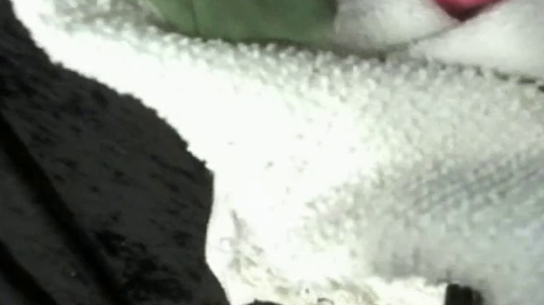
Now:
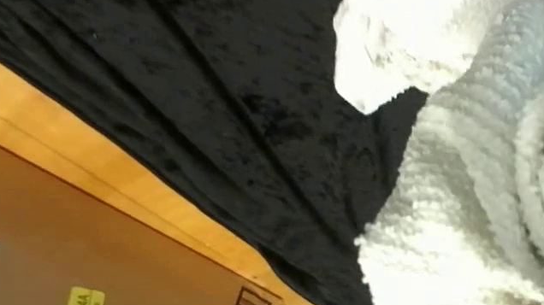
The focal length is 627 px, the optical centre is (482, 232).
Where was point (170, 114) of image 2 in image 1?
[0, 235]
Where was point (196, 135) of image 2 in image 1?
[34, 268]
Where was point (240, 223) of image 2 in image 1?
out of view
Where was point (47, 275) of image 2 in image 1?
out of view
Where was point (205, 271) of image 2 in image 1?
out of view
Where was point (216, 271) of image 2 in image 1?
out of view
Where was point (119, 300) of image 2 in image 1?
out of view
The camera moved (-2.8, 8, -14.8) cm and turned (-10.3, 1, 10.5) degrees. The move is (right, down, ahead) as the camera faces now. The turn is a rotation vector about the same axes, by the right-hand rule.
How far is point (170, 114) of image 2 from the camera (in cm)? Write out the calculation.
Same point in image 1: (0, 235)
Lens distortion: small
Without the rotation = (0, 235) rotated by (10.3, -1, -10.5) degrees = (-20, 212)
Shift in x = -20 − 170 = -190 px
Pixels from centre = -20 − 482 = -502 px
Depth = (focal length × move right − pixels from centre × move ahead) ÷ shift = (627 × (-2.8) − (-502) × (-14.8)) ÷ (-190) = (-1755.6 − 7429.6) ÷ (-190) = -9185.2 ÷ (-190) = 48.3 cm
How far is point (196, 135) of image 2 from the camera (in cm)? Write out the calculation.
Same point in image 1: (34, 268)
Lens distortion: small
Without the rotation = (34, 268) rotated by (10.3, -1, -10.5) degrees = (24, 238)
Shift in x = 24 − 196 = -172 px
Pixels from centre = 24 − 482 = -458 px
Depth = (focal length × move right − pixels from centre × move ahead) ÷ shift = (627 × (-2.8) − (-458) × (-14.8)) ÷ (-172) = (-1755.6 − 6778.4) ÷ (-172) = -8534 ÷ (-172) = 49.6 cm
